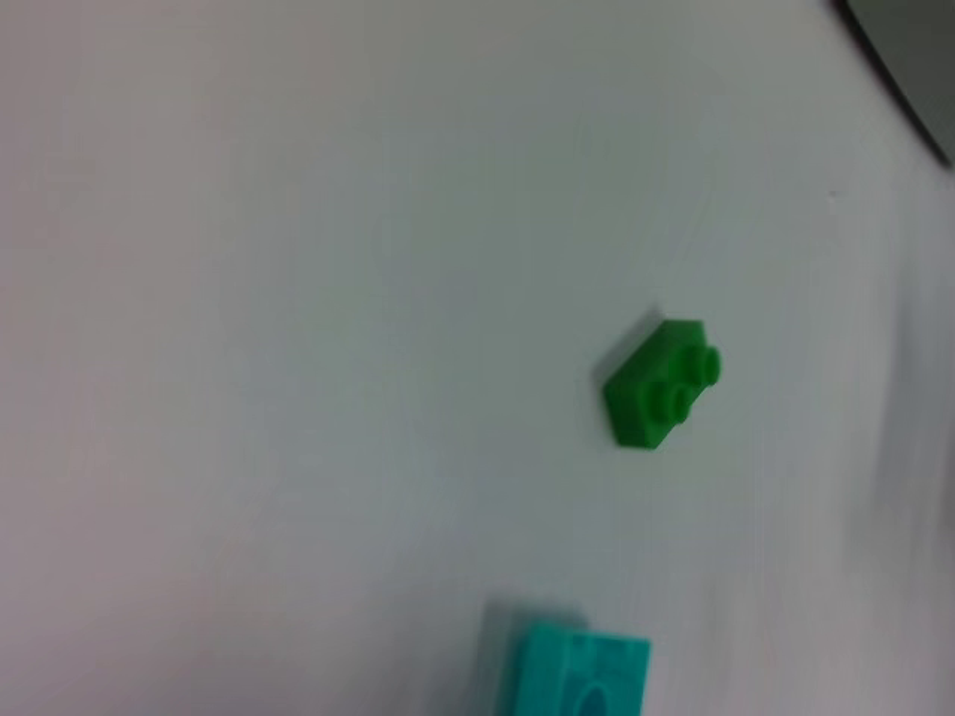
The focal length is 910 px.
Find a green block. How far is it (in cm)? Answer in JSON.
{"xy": [651, 394], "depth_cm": 19.5}
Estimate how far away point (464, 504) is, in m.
0.161
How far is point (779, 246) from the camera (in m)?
0.268
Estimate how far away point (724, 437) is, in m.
0.242
